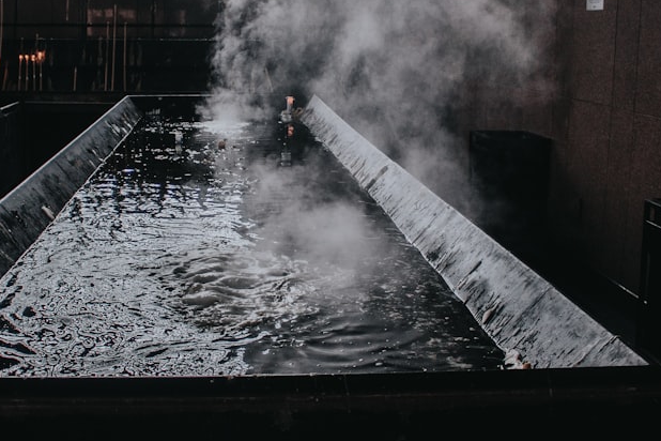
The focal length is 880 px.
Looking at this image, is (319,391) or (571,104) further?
(571,104)

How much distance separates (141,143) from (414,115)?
15.0 feet

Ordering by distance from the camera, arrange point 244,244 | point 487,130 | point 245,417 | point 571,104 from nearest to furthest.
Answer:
point 245,417, point 244,244, point 571,104, point 487,130

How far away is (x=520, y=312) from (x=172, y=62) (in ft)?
33.1

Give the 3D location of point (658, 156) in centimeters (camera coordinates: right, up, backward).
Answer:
(201, 39, -560)

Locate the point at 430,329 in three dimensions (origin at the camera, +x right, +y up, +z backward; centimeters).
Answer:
(32, -35, -285)

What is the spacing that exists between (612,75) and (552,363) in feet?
14.0

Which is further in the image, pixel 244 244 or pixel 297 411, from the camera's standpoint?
pixel 244 244

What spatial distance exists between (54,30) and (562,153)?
962 centimetres

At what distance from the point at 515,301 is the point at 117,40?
10.8m

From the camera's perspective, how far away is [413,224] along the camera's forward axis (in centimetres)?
413

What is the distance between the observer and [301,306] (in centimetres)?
299

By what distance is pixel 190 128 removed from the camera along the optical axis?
8.43m

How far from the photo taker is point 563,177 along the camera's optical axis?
23.6 ft

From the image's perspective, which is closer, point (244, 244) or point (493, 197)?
point (244, 244)

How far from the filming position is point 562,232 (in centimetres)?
727

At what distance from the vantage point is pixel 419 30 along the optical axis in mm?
10557

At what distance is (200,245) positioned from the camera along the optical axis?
373 centimetres

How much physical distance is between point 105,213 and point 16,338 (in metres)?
1.88

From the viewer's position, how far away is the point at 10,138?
772 centimetres

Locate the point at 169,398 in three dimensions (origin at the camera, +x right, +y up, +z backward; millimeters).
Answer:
(-298, -330, -1616)

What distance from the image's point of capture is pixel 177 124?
8.80m

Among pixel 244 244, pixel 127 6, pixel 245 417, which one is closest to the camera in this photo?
pixel 245 417
